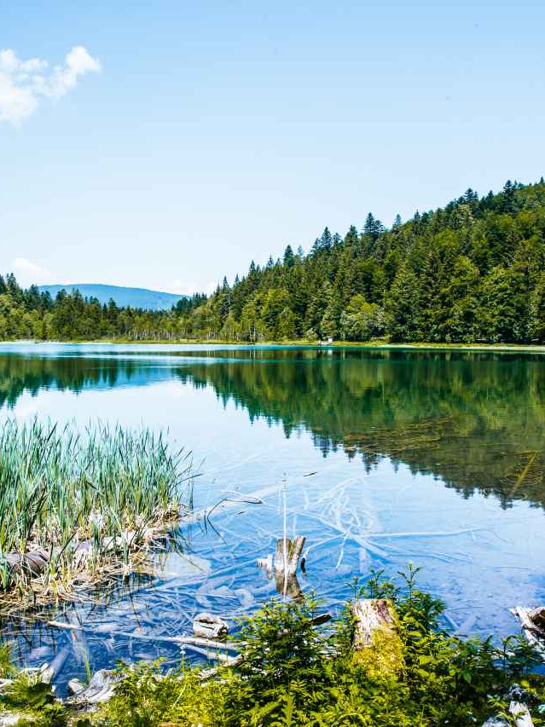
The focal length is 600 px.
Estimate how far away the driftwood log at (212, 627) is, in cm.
655.9
